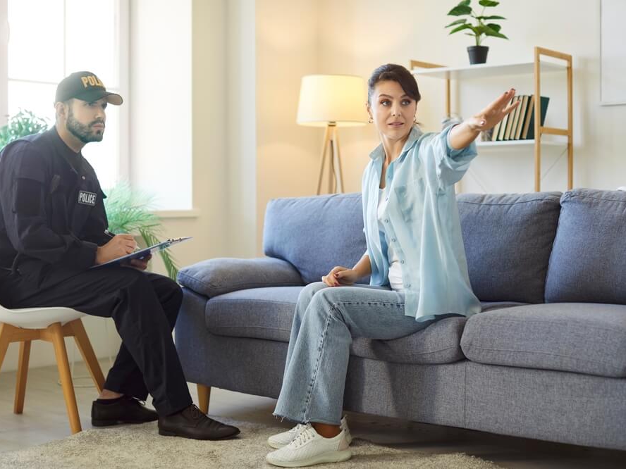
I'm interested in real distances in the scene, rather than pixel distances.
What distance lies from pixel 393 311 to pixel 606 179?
2073 mm

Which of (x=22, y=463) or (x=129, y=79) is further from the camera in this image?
(x=129, y=79)

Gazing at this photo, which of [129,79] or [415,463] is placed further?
[129,79]

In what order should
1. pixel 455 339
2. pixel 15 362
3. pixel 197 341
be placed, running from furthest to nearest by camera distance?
1. pixel 15 362
2. pixel 197 341
3. pixel 455 339

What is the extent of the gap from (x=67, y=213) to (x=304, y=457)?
1.17m

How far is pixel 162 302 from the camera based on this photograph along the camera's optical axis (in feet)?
9.91

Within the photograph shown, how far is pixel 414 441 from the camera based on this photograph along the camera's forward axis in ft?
9.02

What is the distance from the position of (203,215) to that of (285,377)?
2.30 meters

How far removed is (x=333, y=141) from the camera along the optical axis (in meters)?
4.71

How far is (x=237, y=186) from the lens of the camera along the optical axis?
4.73 metres

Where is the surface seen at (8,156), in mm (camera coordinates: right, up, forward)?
(-997, 255, 2835)

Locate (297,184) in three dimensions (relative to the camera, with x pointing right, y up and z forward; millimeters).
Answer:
(-86, 287, 4956)

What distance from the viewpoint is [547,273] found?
276cm

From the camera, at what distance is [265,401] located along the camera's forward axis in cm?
339

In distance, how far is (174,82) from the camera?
458 centimetres

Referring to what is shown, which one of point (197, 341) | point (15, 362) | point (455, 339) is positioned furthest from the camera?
point (15, 362)

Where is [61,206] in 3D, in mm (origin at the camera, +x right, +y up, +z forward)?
(-832, 92, 2870)

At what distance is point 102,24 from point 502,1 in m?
2.09

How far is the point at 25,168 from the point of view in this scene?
2767 mm

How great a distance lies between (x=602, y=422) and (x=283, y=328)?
102 cm

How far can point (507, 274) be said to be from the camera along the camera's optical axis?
2.79 meters

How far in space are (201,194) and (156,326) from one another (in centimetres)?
192
